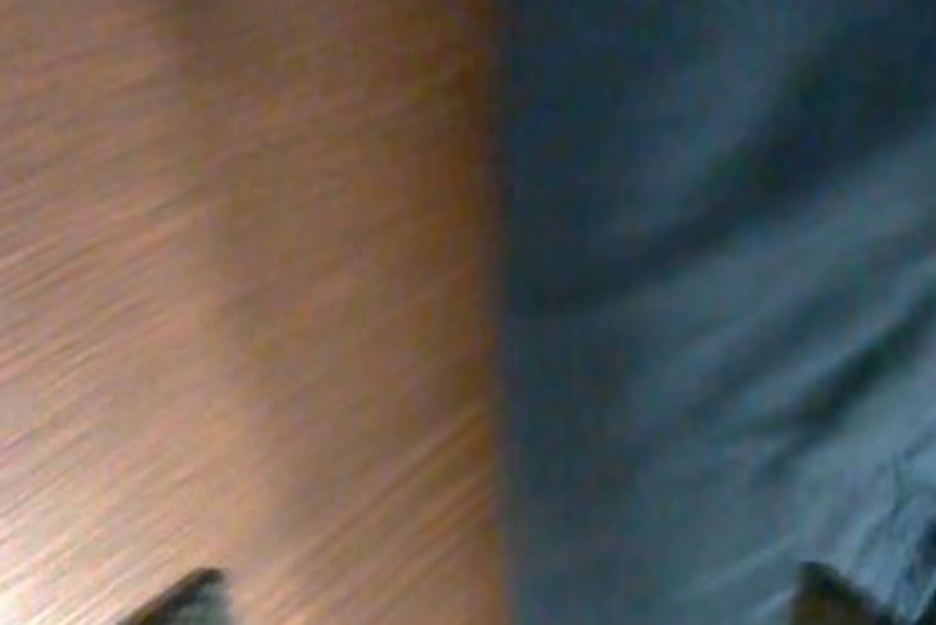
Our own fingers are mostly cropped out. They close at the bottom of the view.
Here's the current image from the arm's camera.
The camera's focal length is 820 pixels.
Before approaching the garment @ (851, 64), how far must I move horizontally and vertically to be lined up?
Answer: 7.2 cm to the right and 4.5 cm up in the gripper frame.
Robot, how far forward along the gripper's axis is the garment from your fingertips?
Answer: Estimated 11.1 cm.
